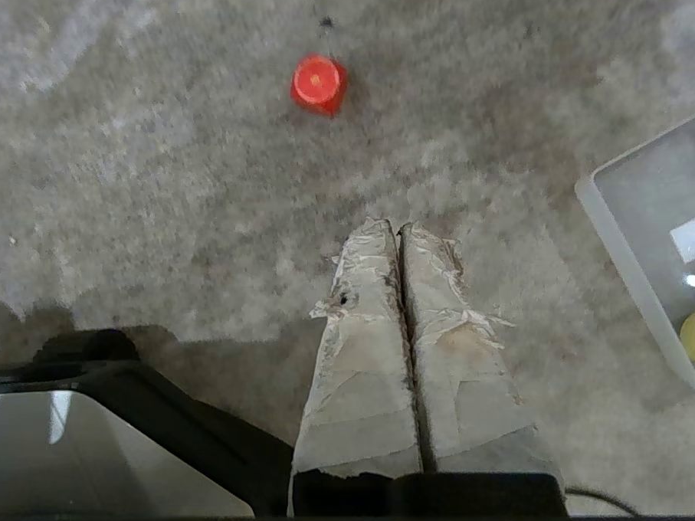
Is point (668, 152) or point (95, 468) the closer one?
point (95, 468)

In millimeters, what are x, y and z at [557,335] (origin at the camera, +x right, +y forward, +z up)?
(241, 560, -86)

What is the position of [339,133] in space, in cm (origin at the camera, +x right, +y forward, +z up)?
(-1.0, 56.6, 14.5)

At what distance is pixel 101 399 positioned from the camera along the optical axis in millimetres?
344

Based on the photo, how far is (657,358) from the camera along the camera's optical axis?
0.55m

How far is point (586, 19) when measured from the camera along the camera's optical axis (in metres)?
0.54

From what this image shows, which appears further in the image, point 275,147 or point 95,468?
point 275,147

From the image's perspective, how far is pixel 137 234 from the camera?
1.954 ft

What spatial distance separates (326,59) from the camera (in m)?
0.52

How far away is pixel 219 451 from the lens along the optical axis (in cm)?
37.6

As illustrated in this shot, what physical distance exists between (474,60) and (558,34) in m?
0.09

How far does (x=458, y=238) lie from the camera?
0.56m

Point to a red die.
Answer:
[319,83]

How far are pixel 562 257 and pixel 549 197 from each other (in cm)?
6.9

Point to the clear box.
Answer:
(635, 228)

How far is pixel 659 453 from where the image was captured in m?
0.56

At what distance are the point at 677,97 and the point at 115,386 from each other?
2.045ft

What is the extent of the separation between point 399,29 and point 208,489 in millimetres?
496

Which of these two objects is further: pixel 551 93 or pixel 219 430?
pixel 551 93
